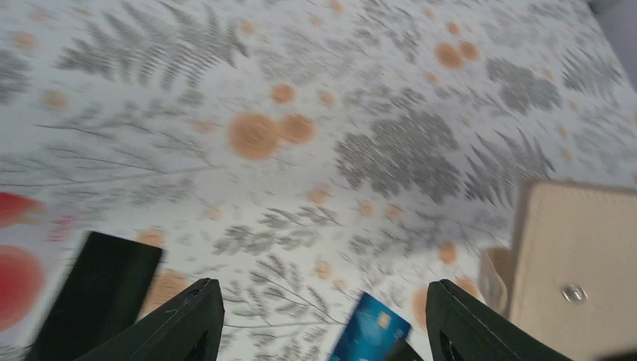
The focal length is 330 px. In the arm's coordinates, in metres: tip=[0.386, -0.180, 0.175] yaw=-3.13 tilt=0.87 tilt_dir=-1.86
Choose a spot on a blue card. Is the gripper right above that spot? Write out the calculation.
Blue card: pixel (377, 326)
Going straight down, the gripper lands at: (254, 306)
Offset right in the image ~ 0.102 m
Offset up in the image ~ -0.016 m
Image right, in the arm's axes = (cos(yaw), sin(yaw)) = (cos(-3.13), sin(-3.13)) = (-1.000, -0.012)
Image up, in the arm's axes = (-sin(yaw), cos(yaw)) = (0.012, -1.000)
Move = offset right * image right + offset up * image up = 0.102 * (-1.000, -0.012) + (-0.016) * (0.012, -1.000) = (-0.102, 0.015) m
New position = tip + move = (0.386, -0.180) + (-0.102, 0.015) = (0.284, -0.165) m
Length of the move = sqrt((-0.102)**2 + 0.015**2) = 0.103 m
Lined up (within 0.02 m)? 0.103 >= 0.02, so no
